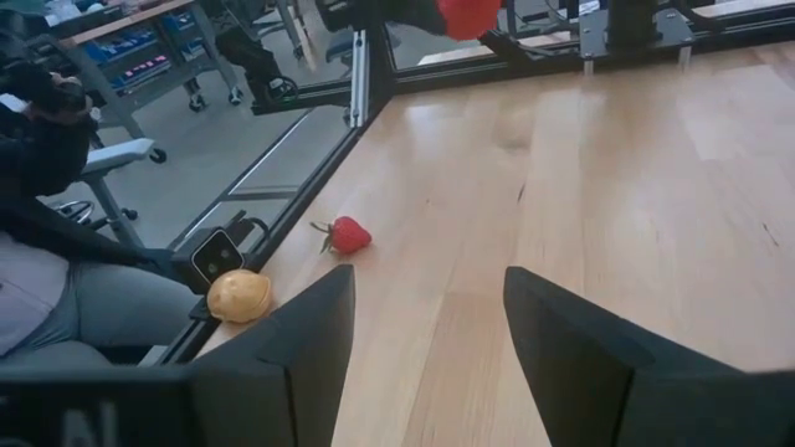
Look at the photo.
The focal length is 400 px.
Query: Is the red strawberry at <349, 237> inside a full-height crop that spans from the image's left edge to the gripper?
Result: Yes
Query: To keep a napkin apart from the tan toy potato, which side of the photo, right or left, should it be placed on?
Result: Right
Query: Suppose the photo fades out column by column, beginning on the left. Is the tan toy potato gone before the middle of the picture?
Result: Yes
